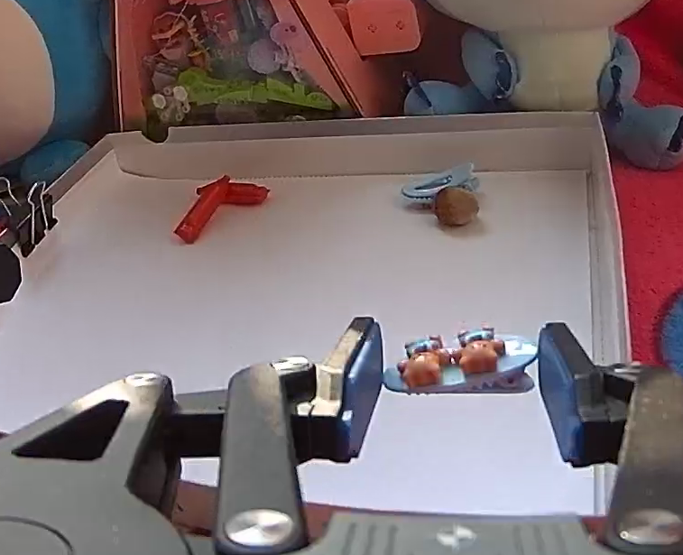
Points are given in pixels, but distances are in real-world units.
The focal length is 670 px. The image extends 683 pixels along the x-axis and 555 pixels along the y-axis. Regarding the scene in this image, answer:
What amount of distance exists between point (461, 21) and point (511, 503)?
0.812 ft

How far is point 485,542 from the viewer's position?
0.058 m

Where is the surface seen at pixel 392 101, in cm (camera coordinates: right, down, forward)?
(2.9, -10.1, 37.7)

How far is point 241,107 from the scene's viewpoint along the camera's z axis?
38.7 centimetres

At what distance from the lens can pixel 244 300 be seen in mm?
307

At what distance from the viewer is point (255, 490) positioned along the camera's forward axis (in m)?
0.070

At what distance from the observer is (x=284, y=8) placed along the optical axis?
1.087 feet

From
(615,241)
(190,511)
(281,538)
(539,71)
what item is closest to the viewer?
(281,538)

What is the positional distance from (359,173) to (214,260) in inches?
3.72

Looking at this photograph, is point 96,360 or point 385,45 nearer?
point 96,360

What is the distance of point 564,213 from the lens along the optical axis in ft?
1.001

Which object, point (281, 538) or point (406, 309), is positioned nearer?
point (281, 538)

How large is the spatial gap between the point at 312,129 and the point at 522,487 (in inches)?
9.03

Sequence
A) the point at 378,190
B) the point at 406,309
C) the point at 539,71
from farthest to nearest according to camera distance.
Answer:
1. the point at 378,190
2. the point at 539,71
3. the point at 406,309

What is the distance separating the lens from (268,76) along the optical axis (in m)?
0.372

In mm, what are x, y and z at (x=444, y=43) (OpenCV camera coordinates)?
(56, -130, 357)

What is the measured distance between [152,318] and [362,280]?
0.330 feet

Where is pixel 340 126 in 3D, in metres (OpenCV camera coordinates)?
(-0.001, -0.081, 0.357)

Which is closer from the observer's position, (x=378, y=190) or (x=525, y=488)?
(x=525, y=488)

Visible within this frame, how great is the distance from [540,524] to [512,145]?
0.976ft

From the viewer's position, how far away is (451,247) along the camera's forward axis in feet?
1.005

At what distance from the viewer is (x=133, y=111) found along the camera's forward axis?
16.14 inches

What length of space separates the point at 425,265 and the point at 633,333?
0.322 ft
